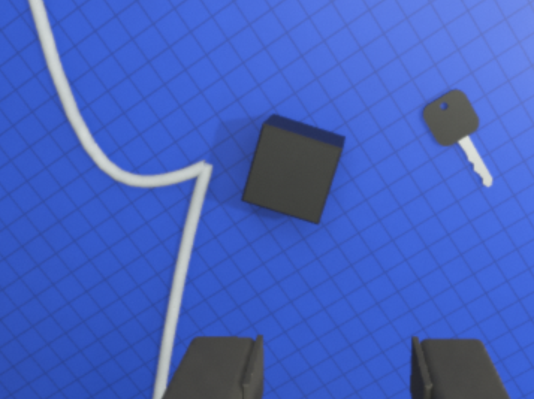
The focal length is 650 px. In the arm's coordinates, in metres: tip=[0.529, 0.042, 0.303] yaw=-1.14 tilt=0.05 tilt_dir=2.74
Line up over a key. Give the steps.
Key: pixel (455, 126)
Going straight down, the gripper lands at: (357, 142)
Offset right in the image ≈ 0.052 m
Offset up in the image ≈ 0.011 m
Image right, in the arm's axes = (cos(yaw), sin(yaw)) = (cos(-1.14), sin(-1.14)) = (0.418, -0.909)
Image up, in the arm's axes = (-sin(yaw), cos(yaw)) = (0.909, 0.418)
Move = offset right × image right + offset up × image up = 0.052 × (0.418, -0.909) + 0.011 × (0.909, 0.418) = (0.032, -0.043) m
Target = tip + move = (0.529, 0.042) + (0.032, -0.043) = (0.561, -0.001) m
Length of the move = √(0.032² + (-0.043)²) = 0.054 m
Lined up to begin with (within 0.02 m)? 0.054 ≥ 0.02, so no
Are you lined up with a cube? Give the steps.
Cube: pixel (293, 168)
Going straight down, the gripper lands at: (357, 142)
Offset right in the image ≈ -0.031 m
Offset up in the image ≈ -0.007 m
Image right, in the arm's axes = (cos(yaw), sin(yaw)) = (cos(-1.14), sin(-1.14)) = (0.418, -0.909)
Image up, in the arm's axes = (-sin(yaw), cos(yaw)) = (0.909, 0.418)
Move = offset right × image right + offset up × image up = -0.031 × (0.418, -0.909) + (-0.007) × (0.909, 0.418) = (-0.019, 0.025) m
Target = tip + move = (0.529, 0.042) + (-0.019, 0.025) = (0.510, 0.067) m
Length of the move = √((-0.019)² + 0.025²) = 0.031 m
Lined up (within 0.02 m)? 0.031 ≥ 0.02, so no
